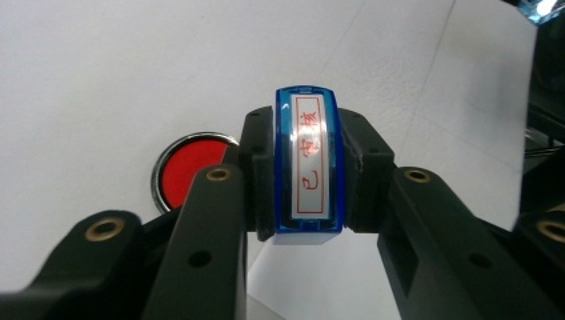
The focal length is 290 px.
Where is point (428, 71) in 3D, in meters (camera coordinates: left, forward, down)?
(-0.146, 0.289, -0.089)

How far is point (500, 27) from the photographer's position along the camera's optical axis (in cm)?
34.6

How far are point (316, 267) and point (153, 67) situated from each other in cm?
19.4

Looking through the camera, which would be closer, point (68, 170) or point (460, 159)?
point (68, 170)

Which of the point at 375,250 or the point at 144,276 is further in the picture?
the point at 375,250

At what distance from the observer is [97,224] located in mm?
61

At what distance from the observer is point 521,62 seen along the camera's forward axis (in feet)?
1.063

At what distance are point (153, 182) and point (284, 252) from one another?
0.093 m

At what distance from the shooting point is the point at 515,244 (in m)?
0.063

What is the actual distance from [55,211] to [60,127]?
0.059 meters

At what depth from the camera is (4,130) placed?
0.612 ft

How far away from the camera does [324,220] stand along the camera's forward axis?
0.289 feet

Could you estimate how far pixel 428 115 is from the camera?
263 mm

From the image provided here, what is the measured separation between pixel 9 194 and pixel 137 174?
2.77 inches

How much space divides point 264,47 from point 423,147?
0.164m

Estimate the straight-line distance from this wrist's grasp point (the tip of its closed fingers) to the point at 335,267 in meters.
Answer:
0.114

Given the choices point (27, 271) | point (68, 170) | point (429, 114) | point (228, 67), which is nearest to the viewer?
point (27, 271)

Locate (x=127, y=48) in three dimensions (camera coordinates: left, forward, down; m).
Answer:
(0.125, 0.232, -0.090)

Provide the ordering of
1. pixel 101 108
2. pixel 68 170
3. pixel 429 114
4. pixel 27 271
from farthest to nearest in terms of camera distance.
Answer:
pixel 429 114, pixel 101 108, pixel 68 170, pixel 27 271

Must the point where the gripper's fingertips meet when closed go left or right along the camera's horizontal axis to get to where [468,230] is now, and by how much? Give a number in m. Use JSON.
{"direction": "right", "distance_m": 0.034}

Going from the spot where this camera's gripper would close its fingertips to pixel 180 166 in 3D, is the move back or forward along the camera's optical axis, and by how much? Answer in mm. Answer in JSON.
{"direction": "forward", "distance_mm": 78}

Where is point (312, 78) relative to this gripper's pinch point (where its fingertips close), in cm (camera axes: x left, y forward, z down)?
(-2.2, 14.8, -6.8)

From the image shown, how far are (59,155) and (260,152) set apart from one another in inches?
6.79

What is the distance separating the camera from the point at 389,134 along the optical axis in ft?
0.802

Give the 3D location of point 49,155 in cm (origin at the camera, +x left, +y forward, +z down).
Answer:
(15.0, 18.5, -0.3)

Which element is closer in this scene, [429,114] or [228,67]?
[228,67]

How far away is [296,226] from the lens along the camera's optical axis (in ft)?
0.288
